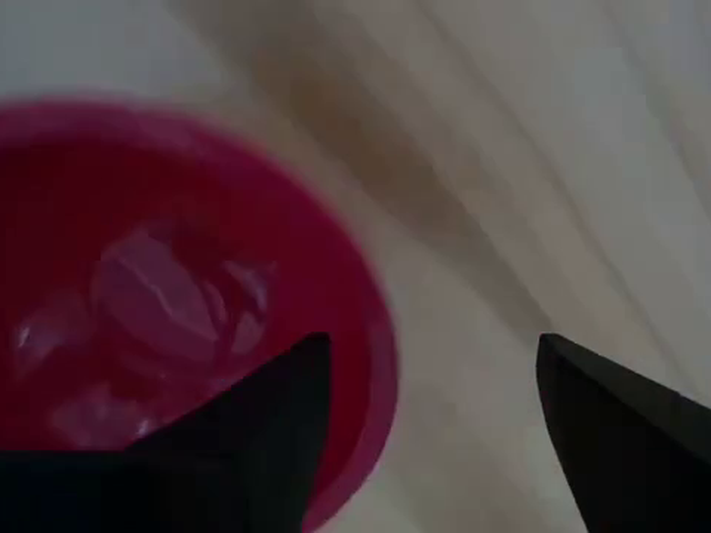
Question: The surface at column 354, row 319 is how far from the camera, in cm? Leave out the unit.
Answer: 15.3

Question: What's the distance from my viewpoint to the surface at column 366, row 116, in cm? Leave out the unit.
Answer: 13.6

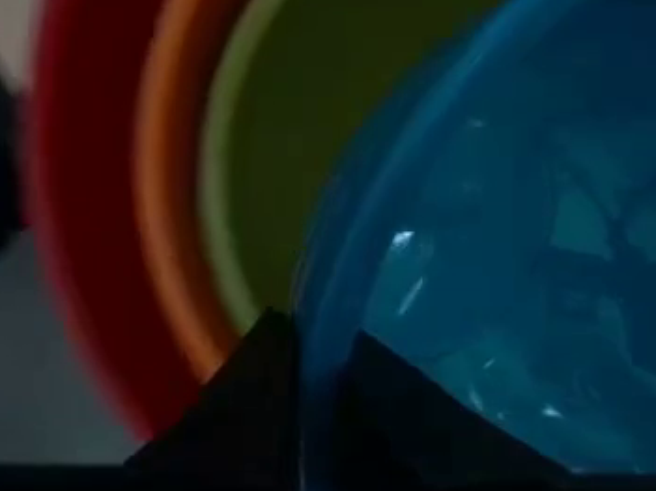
Question: The surface at column 570, row 215 is how far from the camera, in cm? Leave out the unit.
Answer: 13.5

Question: What's the distance from my viewpoint to the surface at column 294, row 56, in cm? Leave out the unit.
Answer: 17.2

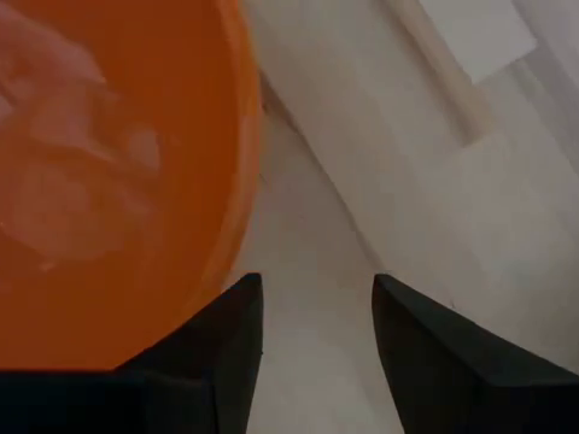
Question: The surface at column 526, row 299 is how far from the camera, in cm? Leave out the unit.
Answer: 20.8

Question: What's the distance from my viewpoint to the surface at column 272, row 151, in cm? Leave out the unit.
Answer: 21.4

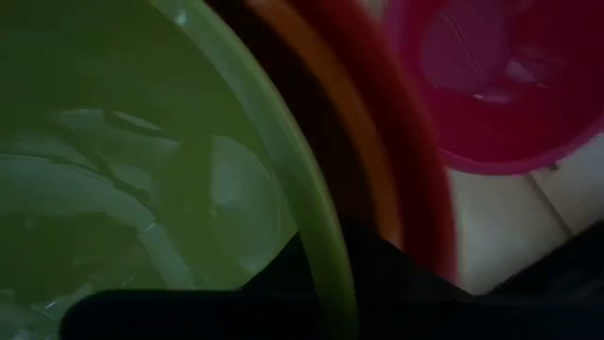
Question: The surface at column 62, row 42 is how far from the camera, in cm? Leave out the unit.
Answer: 10.8

Question: What's the distance from my viewpoint to the surface at column 91, row 207, in cm? Leave out the unit.
Answer: 13.5

